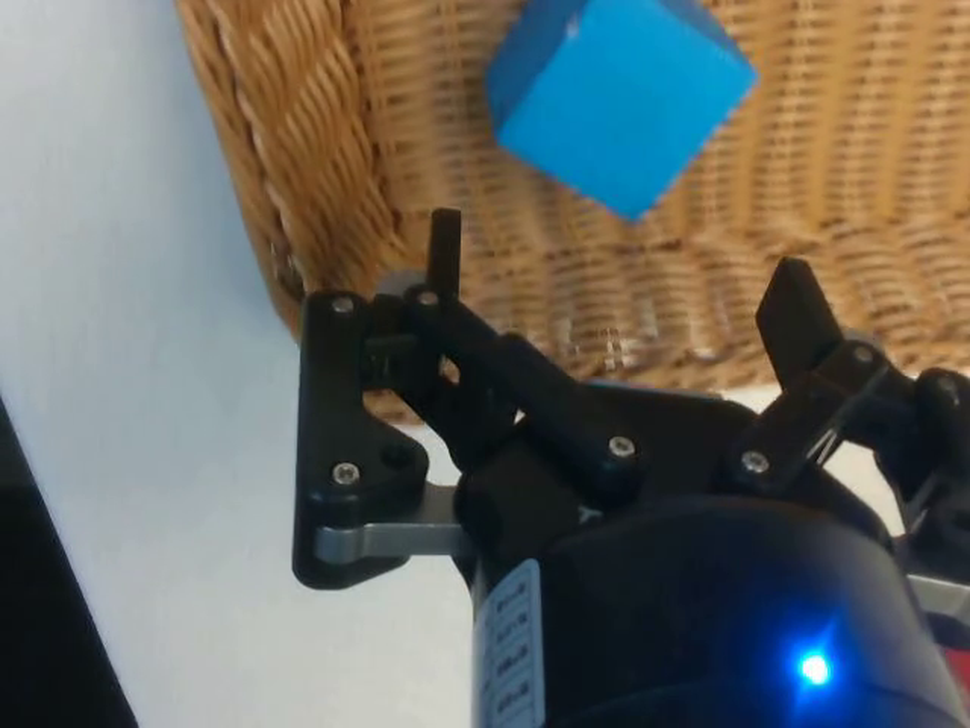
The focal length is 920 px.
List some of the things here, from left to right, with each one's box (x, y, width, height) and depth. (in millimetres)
1. brown wicker basket: [177, 0, 793, 388]; 279 mm
2. blue cube: [488, 0, 268, 220]; 234 mm

